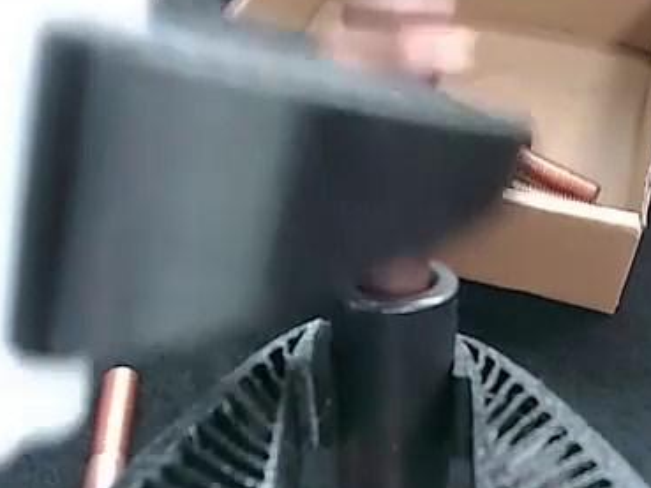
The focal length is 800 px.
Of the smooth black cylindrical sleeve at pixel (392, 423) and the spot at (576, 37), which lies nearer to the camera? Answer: Comparing how far the smooth black cylindrical sleeve at pixel (392, 423) and the spot at (576, 37) are from the camera, the nearer is the smooth black cylindrical sleeve at pixel (392, 423).
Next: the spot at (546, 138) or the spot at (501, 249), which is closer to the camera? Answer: In this photo, of the spot at (546, 138) and the spot at (501, 249), the one closer to the camera is the spot at (501, 249).
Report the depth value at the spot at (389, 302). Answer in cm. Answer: Looking through the camera, the spot at (389, 302) is about 10.9 centimeters away.
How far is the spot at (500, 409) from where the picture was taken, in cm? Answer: Relative to the camera, the spot at (500, 409) sits at a depth of 10.8 centimeters.
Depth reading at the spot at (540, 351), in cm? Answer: From where the picture was taken, the spot at (540, 351) is about 22.7 centimeters away.
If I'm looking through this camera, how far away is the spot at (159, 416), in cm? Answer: Measured from the camera, the spot at (159, 416) is 22.8 centimeters away.
